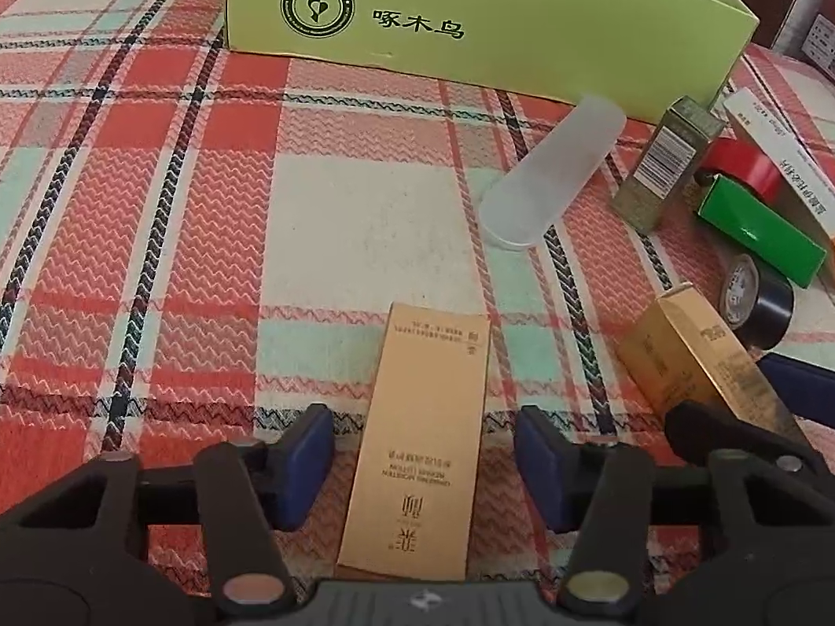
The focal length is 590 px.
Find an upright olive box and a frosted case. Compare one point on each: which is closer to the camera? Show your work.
Upright olive box: at (665, 160), depth ~ 22.4 cm
Frosted case: at (551, 172), depth ~ 24.8 cm
Comparison: 22.4 < 24.8
Closer to the camera: upright olive box
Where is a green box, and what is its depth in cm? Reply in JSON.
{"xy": [759, 231], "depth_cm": 21.5}
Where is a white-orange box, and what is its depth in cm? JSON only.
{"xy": [803, 184], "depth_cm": 24.1}
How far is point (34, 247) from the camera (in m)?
0.179
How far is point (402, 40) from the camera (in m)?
0.277
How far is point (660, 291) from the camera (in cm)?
23.0
